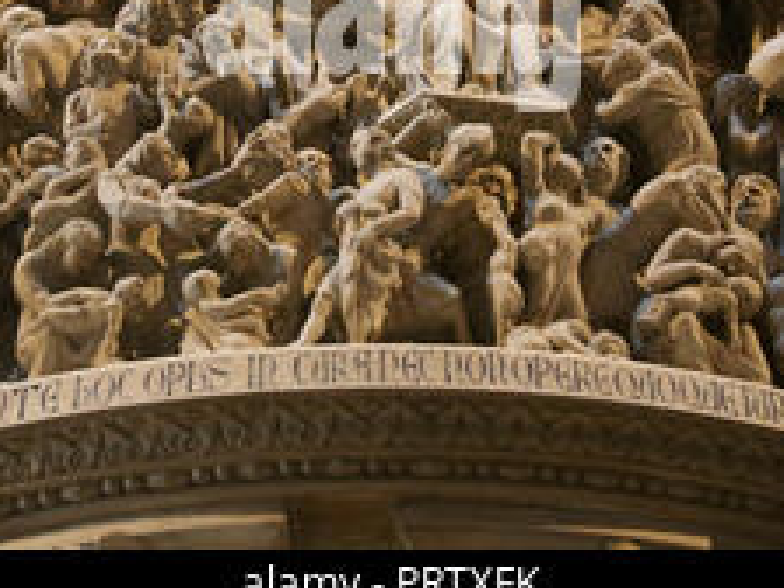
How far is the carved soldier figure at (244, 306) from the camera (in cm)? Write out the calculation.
Opposite edges: (236, 215), (236, 348)
True size ~ 29.7 cm
Size in the image = 348 - 215 = 133 px
Focal length ~ 2410 px
Distance from the camera = focal length * true size / size in the image = 2410 * 29.7 / 133 = 538.2 cm
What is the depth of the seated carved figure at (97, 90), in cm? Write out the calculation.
Opposite edges: (105, 35), (68, 150)
True size ~ 29.6 cm
Size in the image = sqrt((105 - 68)**2 + (150 - 35)**2) = 121 px
Distance from the camera = focal length * true size / size in the image = 2410 * 29.6 / 121 = 589.6 cm
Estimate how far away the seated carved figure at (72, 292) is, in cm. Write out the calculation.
Opposite edges: (74, 218), (74, 370)
True size ~ 34.2 cm
Size in the image = 370 - 218 = 152 px
Distance from the camera = focal length * true size / size in the image = 2410 * 34.2 / 152 = 542.2 cm
